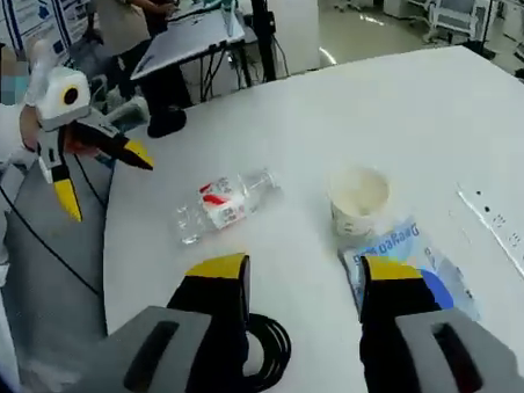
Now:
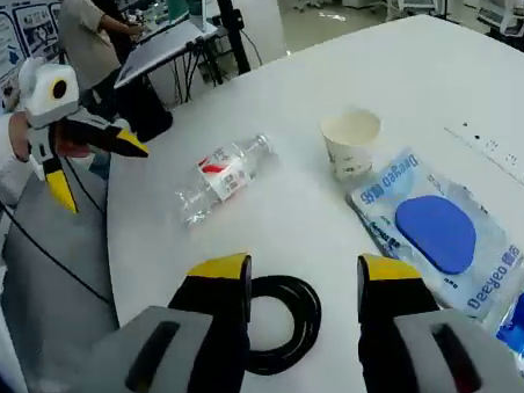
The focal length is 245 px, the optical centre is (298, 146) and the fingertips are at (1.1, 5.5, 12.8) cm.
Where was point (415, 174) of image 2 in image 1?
[413, 244]
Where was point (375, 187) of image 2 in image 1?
[370, 251]
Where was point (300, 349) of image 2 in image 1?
[267, 381]
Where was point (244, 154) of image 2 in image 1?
[247, 191]
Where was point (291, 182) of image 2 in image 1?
[290, 223]
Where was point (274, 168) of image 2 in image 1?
[277, 202]
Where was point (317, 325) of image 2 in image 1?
[283, 364]
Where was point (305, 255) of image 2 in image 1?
[288, 297]
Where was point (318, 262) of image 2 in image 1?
[299, 307]
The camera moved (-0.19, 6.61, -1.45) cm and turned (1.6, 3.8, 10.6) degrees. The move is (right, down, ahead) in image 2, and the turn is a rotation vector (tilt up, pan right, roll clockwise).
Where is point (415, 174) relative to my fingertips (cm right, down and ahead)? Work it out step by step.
In image 1: (413, 244)
Lens distortion: too large to triangulate
Depth: about 27.8 cm
Right of the camera: about 14.5 cm
Down from the camera: about 3.4 cm
Offset = (right, down, depth) - fingertips = (14.5, 3.4, 27.8) - (1.1, 5.5, 12.8) = (13.4, -2.1, 15.0) cm
If I closed now, would that point be between the fingertips? no
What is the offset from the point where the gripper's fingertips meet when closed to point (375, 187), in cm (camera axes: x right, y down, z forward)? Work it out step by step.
In image 1: (370, 251)
Lens distortion: too large to triangulate
Depth: about 27.6 cm
Right of the camera: about 9.0 cm
Down from the camera: about 4.8 cm
Offset = (right, down, depth) - fingertips = (9.0, 4.8, 27.6) - (1.1, 5.5, 12.8) = (7.9, -0.7, 14.8) cm
If I closed now, would that point be between the fingertips? no
